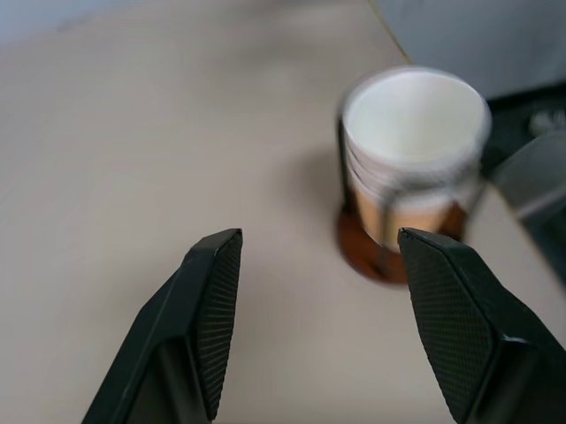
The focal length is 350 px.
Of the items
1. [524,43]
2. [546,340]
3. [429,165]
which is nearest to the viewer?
[546,340]

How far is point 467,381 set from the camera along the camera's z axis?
0.219 ft

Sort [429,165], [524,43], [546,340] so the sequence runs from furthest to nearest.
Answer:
[524,43] → [429,165] → [546,340]

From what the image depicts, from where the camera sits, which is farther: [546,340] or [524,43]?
[524,43]

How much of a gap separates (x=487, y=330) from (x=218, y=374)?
0.176ft

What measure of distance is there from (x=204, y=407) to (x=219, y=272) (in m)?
0.027

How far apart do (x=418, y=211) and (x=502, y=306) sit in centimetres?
15.0

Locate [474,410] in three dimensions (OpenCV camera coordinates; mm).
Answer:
(37, 38, 66)

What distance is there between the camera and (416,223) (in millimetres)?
219

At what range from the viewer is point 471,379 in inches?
2.57

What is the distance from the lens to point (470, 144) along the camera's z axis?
0.182 metres

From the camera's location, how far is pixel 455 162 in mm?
181

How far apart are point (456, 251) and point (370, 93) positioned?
156mm

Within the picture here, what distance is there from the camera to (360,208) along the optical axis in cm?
23.9

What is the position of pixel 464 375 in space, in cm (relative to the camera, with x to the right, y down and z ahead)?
(3.6, 3.2, 6.7)

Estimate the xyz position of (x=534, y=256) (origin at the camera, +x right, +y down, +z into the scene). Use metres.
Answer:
(0.192, 0.033, 0.263)

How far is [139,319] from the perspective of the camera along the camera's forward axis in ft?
0.210

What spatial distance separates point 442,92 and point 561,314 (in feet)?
0.584

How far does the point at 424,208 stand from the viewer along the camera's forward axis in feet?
0.663

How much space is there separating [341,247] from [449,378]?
0.214m

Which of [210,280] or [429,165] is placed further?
[429,165]

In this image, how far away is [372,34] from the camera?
1.412ft
